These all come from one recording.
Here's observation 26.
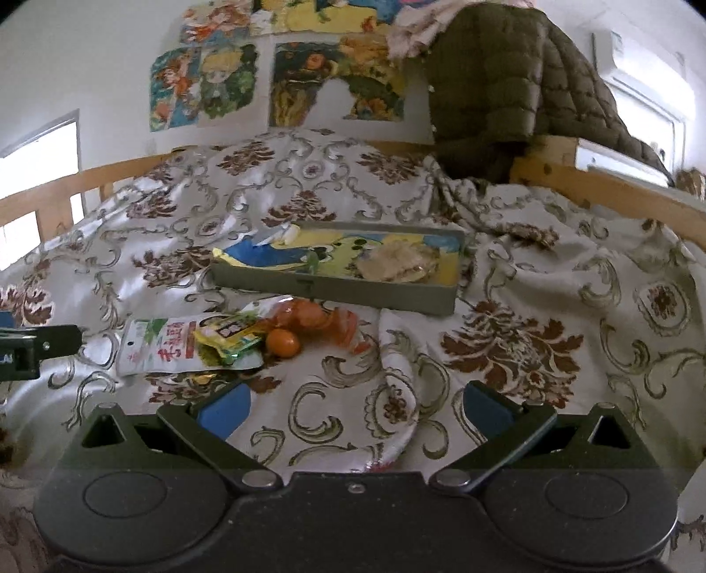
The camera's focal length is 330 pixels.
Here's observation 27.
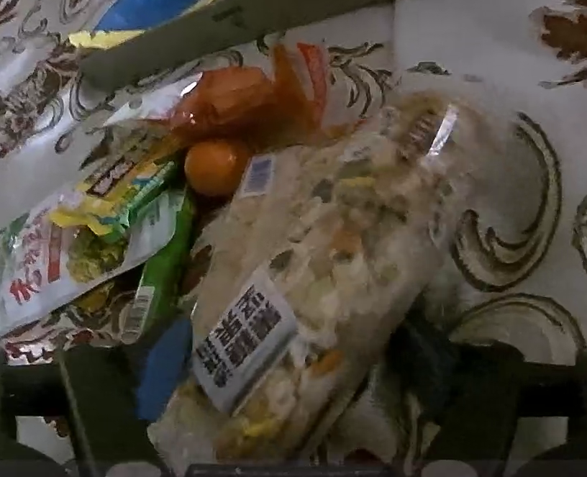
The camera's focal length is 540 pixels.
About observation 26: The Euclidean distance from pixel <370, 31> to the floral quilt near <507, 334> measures 50.1 in.
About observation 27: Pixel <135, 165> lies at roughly 10.5 in from the camera.
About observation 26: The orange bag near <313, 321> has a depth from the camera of 13.0 in.
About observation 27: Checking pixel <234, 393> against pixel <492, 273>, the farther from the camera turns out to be pixel <492, 273>.
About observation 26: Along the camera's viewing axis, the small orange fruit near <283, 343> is 12.5 in out.
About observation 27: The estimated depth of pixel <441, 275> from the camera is 6.2 in.
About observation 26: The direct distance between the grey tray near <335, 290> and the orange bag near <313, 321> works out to 3.1 in.
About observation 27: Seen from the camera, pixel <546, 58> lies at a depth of 7.5 in.
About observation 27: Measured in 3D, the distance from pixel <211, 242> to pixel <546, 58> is 6.5 in.
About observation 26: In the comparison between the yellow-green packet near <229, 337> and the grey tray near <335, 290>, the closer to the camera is the yellow-green packet.
